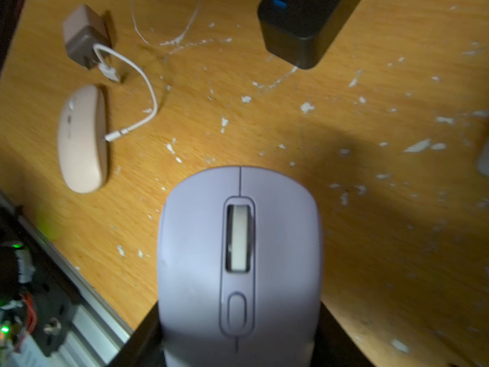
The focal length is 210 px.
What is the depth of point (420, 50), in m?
0.133
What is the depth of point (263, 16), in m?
0.140
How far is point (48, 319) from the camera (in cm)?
22.2
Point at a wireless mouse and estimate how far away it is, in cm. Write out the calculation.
Position in the image: (81, 129)
Edge pixels: (80, 89), (83, 193)
Size in the image = √((83 − 80)² + (193 − 89)²) = 104 px
Real size ≈ 10.5 cm
Depth = focal length × real size / size in the image = 210 × 10.5 / 104 = 21.2 cm
